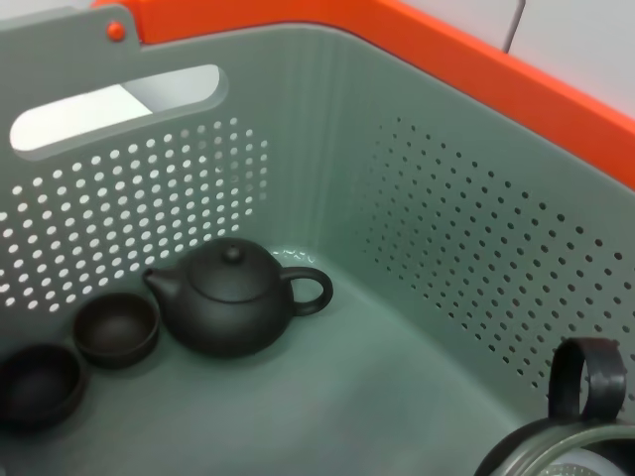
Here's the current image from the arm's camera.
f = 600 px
Does the dark rounded teapot at pixel (x=234, y=297) sit beyond the 10cm mark from the camera?
yes
Pixel (x=130, y=96) and pixel (x=284, y=274): which is further from the camera?
pixel (x=130, y=96)
Give me the range from the camera to pixel (x=160, y=222). Roughly is fine.
37cm
